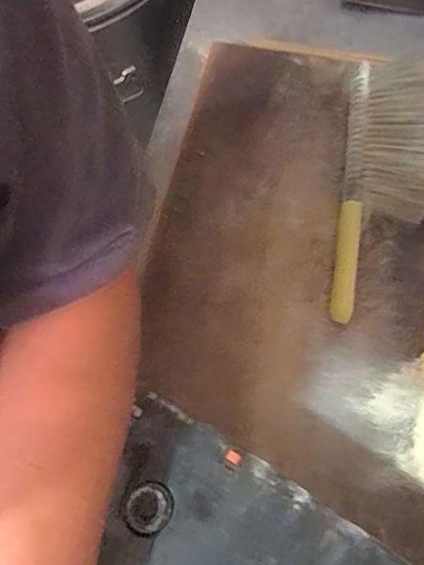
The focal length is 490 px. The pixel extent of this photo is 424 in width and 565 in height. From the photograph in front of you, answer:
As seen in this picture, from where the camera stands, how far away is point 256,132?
53.9cm

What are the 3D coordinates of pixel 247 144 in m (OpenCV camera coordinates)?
(0.041, -0.155, 0.533)

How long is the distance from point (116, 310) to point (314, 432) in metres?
0.232

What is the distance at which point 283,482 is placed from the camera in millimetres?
307

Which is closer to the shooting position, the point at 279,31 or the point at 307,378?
the point at 307,378

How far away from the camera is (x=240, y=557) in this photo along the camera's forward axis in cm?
29.8

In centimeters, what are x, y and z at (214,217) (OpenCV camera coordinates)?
(0.3, -6.9, 50.7)

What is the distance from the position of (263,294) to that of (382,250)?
5.01 inches

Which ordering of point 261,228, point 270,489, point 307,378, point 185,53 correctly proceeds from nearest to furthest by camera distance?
point 270,489 → point 307,378 → point 261,228 → point 185,53

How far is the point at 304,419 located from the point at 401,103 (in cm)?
34.0

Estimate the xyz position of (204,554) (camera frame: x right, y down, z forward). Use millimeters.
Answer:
(-3, 156, 300)

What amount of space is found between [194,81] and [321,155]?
0.747 ft

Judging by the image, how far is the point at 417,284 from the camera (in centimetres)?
45.9

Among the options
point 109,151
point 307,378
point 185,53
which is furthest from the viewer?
point 185,53

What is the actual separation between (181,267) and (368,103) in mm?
270

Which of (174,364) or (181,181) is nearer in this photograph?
(174,364)

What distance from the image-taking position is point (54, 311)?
26.9cm

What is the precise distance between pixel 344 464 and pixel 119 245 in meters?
0.276

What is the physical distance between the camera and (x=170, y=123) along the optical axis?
0.611 m

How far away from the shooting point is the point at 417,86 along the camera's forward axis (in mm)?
502

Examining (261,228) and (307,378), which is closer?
(307,378)

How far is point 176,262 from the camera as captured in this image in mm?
487

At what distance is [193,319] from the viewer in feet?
1.516
